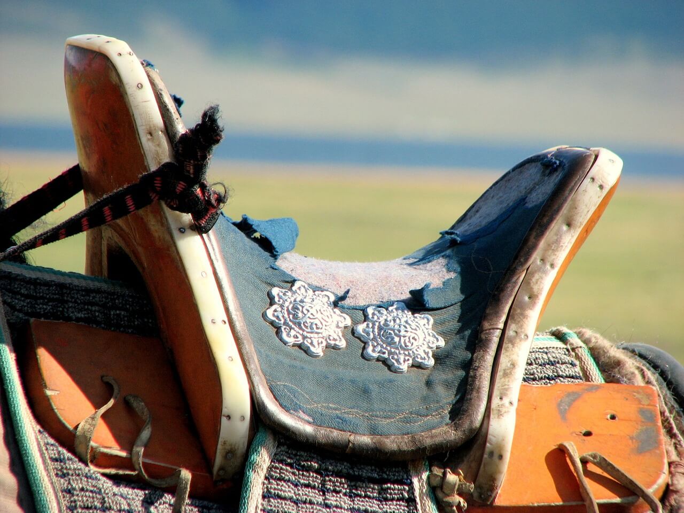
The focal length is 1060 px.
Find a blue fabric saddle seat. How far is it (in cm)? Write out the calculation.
Pixel: (391, 317)
Opposite edges: (254, 391), (593, 161)
Size in the image = √((593 - 254)² + (391 - 161)²) = 410 px
Real size ≈ 28.9 cm
Depth = focal length × real size / size in the image = 1060 × 28.9 / 410 = 74.7 cm
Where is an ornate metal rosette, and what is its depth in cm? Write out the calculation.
Pixel: (307, 318)
Opposite edges: (269, 295), (346, 342)
Size in the image = √((346 - 269)² + (342 - 295)²) = 90 px
Real size ≈ 6.3 cm
Depth = focal length × real size / size in the image = 1060 × 6.3 / 90 = 74.2 cm
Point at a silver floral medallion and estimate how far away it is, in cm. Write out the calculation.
Pixel: (398, 337)
Opposite edges: (357, 324), (442, 347)
Size in the image = √((442 - 357)² + (347 - 324)²) = 88 px
Real size ≈ 6.3 cm
Depth = focal length × real size / size in the image = 1060 × 6.3 / 88 = 75.9 cm
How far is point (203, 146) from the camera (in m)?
0.667
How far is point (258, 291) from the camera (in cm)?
73.9
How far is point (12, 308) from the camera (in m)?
0.695
